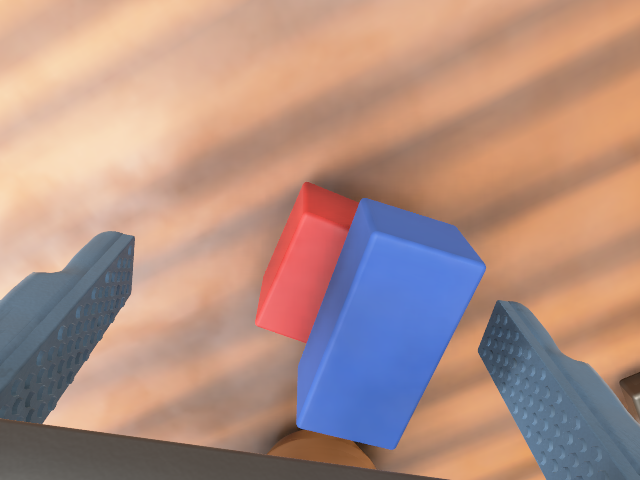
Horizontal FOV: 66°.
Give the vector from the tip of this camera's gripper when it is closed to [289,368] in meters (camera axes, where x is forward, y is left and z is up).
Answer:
(0.052, 0.012, -0.036)

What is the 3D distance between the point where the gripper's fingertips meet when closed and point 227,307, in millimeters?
54

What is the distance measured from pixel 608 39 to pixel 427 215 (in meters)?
0.08

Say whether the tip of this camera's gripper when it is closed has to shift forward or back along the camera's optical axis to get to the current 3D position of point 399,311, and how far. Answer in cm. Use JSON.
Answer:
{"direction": "back", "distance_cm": 2.9}

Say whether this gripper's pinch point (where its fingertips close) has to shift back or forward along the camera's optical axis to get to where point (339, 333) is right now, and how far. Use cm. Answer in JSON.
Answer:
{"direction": "back", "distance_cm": 2.7}

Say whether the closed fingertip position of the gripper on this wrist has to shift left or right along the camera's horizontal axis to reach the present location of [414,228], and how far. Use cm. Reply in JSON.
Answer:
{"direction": "right", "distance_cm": 2.5}

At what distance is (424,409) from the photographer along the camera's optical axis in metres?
0.21

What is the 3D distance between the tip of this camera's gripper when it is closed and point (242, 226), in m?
0.04

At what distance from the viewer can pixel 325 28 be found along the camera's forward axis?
15.4 centimetres

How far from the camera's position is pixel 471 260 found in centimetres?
11.8

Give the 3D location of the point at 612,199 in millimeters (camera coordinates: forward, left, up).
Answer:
(178, -106, 15)

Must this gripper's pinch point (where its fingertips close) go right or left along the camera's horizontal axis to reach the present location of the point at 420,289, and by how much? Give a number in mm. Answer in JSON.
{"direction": "right", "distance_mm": 26}

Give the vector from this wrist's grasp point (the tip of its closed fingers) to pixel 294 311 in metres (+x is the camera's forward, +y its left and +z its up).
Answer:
(0.002, 0.007, -0.005)

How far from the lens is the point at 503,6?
6.02 inches

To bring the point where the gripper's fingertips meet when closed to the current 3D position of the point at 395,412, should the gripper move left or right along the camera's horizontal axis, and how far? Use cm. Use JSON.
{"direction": "right", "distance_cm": 2.2}

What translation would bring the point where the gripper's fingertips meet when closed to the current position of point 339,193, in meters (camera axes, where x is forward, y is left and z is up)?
(0.023, -0.008, 0.034)

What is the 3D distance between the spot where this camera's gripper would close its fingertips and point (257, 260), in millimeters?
41

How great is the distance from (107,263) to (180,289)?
0.07m

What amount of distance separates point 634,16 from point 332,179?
10.8 centimetres

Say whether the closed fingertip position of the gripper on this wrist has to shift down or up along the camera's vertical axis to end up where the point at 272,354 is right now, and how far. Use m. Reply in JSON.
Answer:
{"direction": "down", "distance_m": 0.029}
